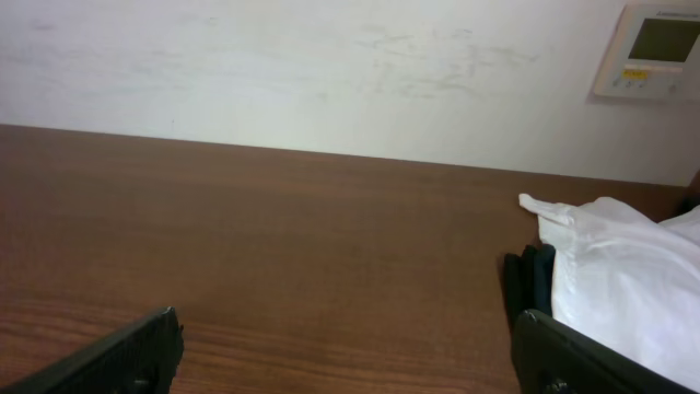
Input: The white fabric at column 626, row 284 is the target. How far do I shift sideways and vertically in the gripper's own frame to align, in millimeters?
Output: 259 right; 140 down
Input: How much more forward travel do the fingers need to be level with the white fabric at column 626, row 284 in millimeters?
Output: 194
